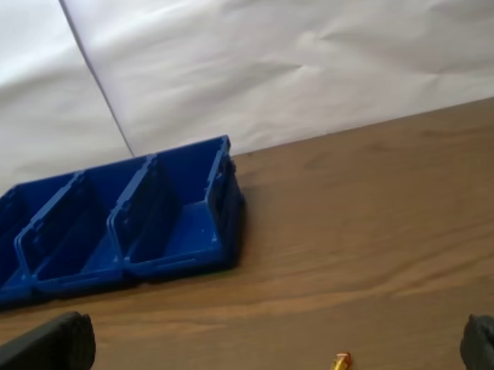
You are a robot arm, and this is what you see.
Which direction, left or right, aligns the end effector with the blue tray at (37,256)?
It's left for the blue tray at (37,256).
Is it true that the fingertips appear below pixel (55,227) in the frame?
Yes.
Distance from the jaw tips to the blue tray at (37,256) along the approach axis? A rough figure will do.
0.24 m along the approach axis.
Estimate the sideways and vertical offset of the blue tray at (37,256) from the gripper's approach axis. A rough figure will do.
You'd move 0.25 m to the left and 0.17 m down.
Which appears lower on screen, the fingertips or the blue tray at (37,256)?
In the camera image, the fingertips appear lower than the blue tray at (37,256).
